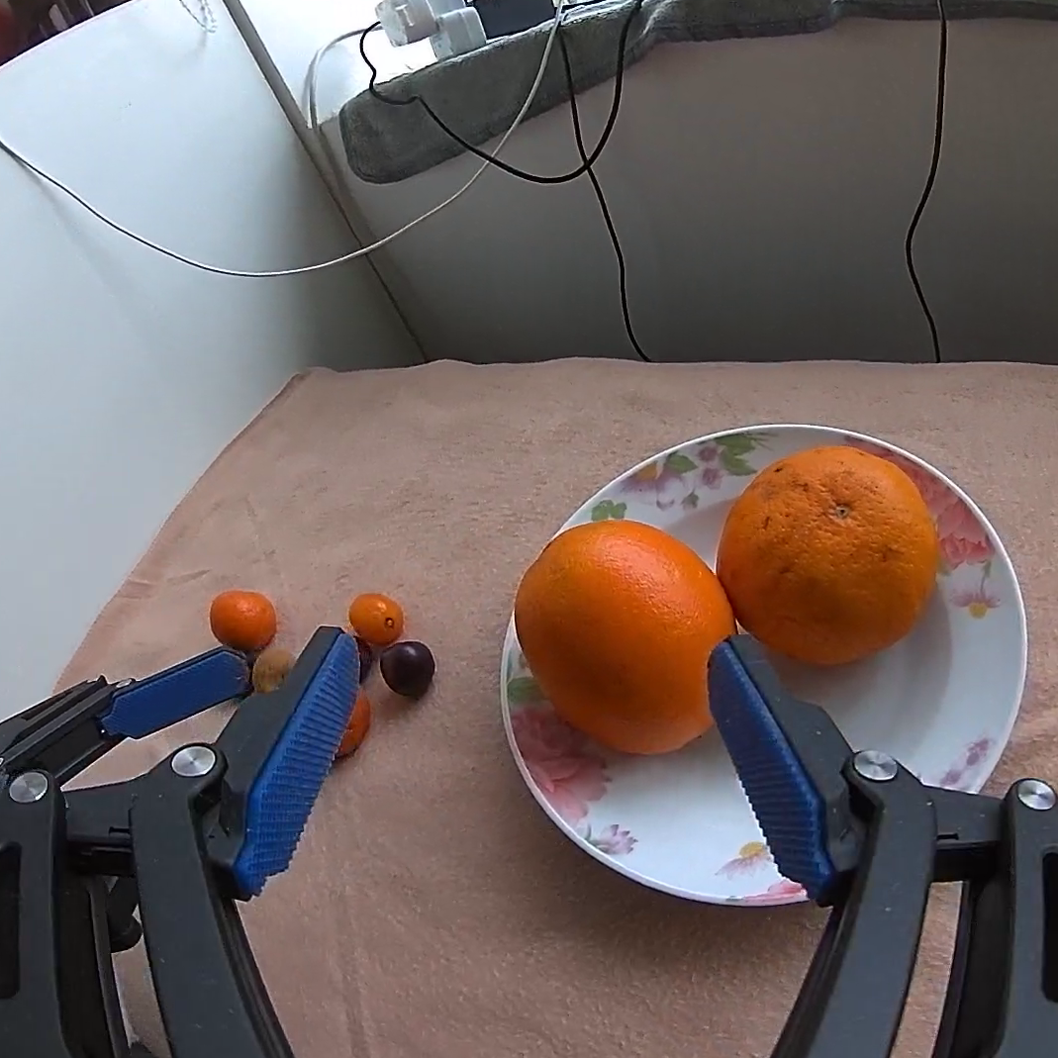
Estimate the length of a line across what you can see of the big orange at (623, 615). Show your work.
Real size ≈ 6.6 cm
Edges: (595, 738), (645, 524)
Size in pixels = sqrt((645 - 595)^2 + (738 - 524)^2) = 220 px
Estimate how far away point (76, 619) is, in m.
0.354
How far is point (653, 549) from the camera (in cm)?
17.1
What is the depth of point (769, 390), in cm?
29.5
